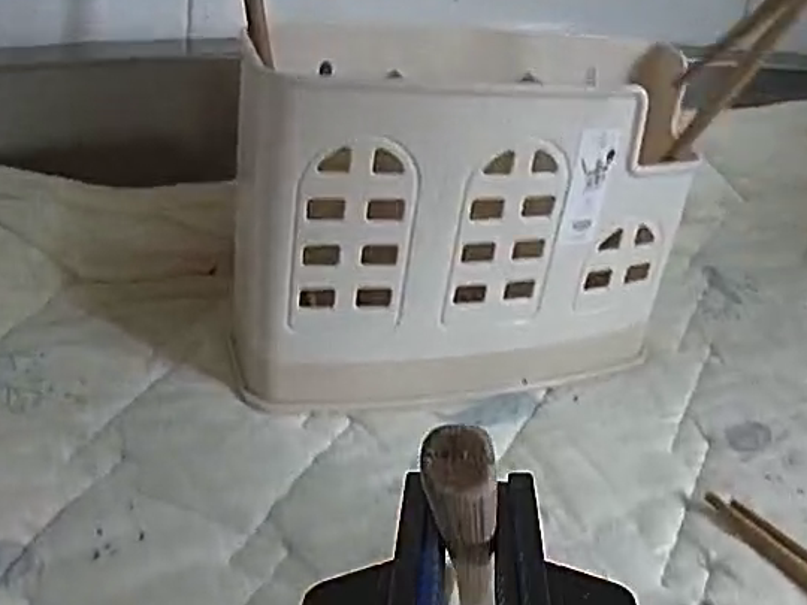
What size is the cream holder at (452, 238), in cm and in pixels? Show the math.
Actual size ≈ 15.6 cm
Opposite edges: (455, 396), (471, 30)
Apparent size = sqrt((471 - 455)^2 + (396 - 30)^2) = 366 px
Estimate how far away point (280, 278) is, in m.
0.341
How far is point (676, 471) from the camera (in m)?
0.373
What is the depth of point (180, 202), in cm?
39.4
